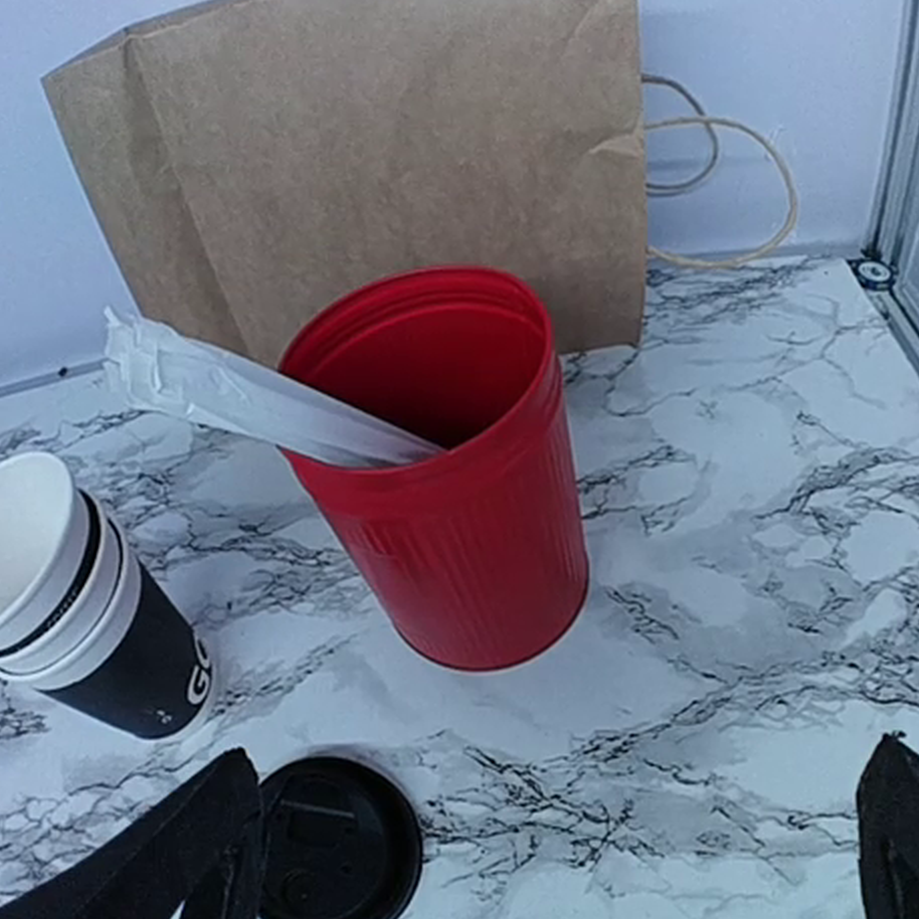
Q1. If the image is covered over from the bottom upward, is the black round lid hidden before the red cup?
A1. yes

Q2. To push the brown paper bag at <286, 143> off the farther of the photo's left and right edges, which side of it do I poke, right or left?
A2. left

